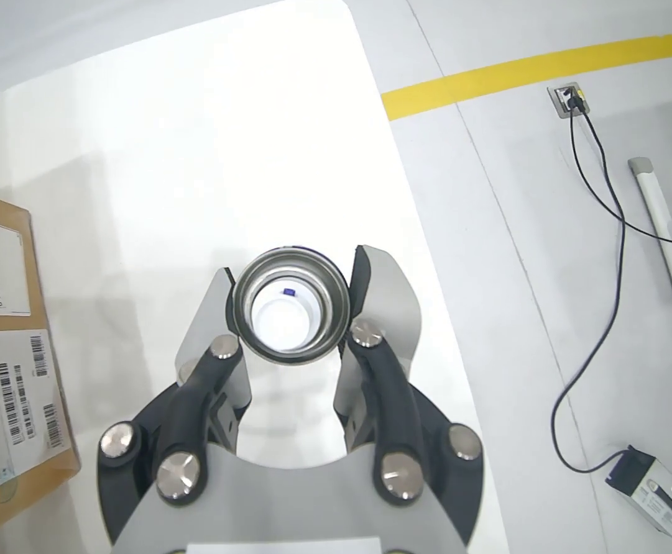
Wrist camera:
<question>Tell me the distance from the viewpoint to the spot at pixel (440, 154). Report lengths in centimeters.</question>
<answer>92.7</answer>
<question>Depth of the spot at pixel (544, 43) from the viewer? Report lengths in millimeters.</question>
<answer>1008</answer>
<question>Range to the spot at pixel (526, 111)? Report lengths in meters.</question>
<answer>0.969</answer>
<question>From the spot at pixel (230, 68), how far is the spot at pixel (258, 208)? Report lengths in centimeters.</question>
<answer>13.8</answer>
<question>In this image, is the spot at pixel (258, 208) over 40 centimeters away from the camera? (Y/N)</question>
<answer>N</answer>
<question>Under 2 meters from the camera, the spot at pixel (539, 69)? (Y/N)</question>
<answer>Y</answer>
